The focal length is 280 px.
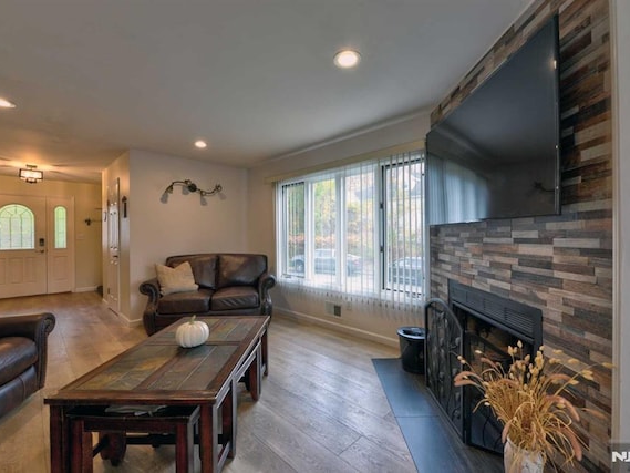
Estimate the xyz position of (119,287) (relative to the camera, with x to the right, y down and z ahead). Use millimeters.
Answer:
(-2849, 746, 4160)

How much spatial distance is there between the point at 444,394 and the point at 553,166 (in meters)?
1.57

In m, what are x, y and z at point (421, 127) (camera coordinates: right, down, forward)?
(1.06, -1.07, 2.69)

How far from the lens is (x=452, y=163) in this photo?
1925mm

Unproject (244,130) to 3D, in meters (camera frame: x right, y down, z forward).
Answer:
(-0.80, -1.21, 3.19)

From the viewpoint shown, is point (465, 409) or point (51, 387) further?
point (51, 387)

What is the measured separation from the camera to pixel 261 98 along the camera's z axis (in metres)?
2.42

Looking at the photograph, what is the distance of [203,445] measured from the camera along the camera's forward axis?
127 cm

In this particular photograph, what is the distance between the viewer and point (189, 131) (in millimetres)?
3228

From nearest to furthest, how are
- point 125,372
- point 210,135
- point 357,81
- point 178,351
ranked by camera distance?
point 125,372
point 178,351
point 357,81
point 210,135

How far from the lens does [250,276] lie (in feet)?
13.5

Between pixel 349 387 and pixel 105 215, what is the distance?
191 inches

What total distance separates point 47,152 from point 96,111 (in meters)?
2.08

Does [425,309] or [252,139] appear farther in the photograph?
[252,139]

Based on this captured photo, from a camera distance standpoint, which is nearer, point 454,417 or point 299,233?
point 454,417

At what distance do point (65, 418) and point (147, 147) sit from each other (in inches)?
137

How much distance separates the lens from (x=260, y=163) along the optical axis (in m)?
4.68

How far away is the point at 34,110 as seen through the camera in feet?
8.62

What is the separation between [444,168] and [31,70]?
302cm

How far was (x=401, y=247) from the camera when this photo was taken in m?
2.84

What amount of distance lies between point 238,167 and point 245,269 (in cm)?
189

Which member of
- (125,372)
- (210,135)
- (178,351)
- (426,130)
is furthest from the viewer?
(210,135)

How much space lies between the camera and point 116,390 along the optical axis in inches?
50.0
